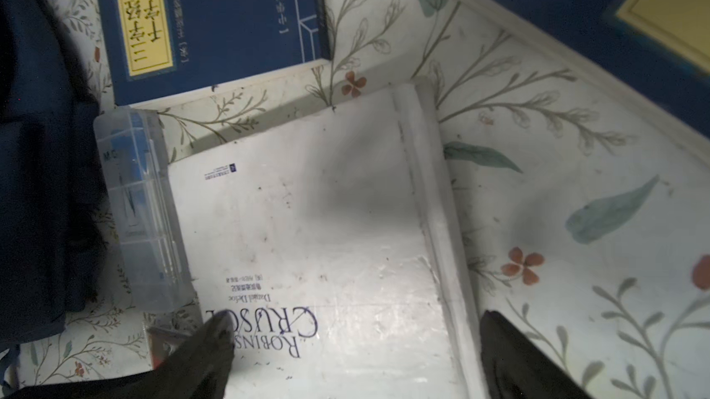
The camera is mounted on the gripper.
**Is the red packet at <165, 341> closer to the right or left edge of the photo? Return JSON.**
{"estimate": "left"}

**After flipping this image so top swaps with bottom, is the red packet at <165, 341> on the right or left? Return JSON.**
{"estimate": "left"}

**If a spotlight crossed the photo starting at the right edge, would it light the navy fabric at <36, 185> before or after lighting the centre? Return JSON.**
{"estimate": "after"}

